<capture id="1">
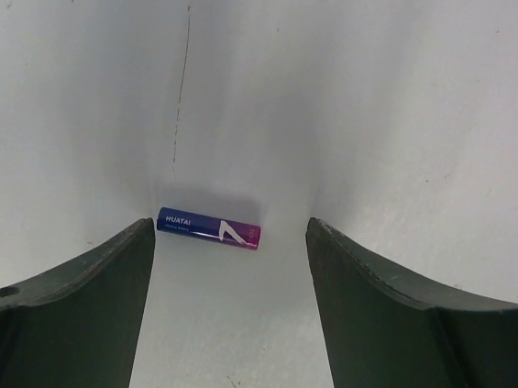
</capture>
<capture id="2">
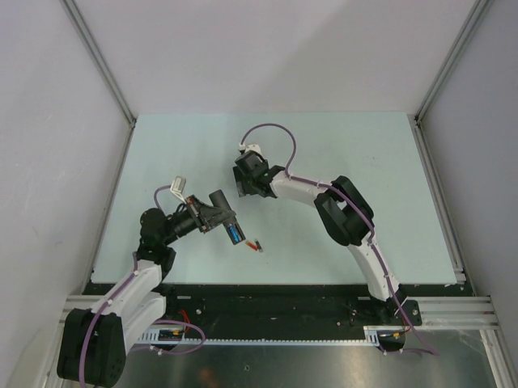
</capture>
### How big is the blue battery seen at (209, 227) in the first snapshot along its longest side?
Approximately 4.4 centimetres

